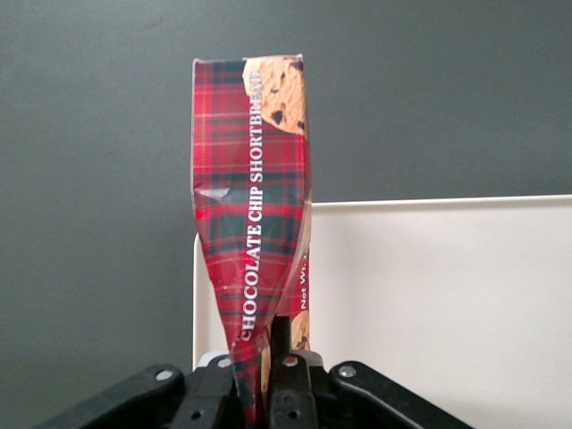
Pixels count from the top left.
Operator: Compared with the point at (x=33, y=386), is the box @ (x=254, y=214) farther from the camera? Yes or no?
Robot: No.
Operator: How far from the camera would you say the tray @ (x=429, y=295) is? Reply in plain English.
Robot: Roughly 275 millimeters from the viewpoint.
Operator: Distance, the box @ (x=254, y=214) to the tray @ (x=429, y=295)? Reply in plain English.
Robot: Somewhere around 225 millimeters.
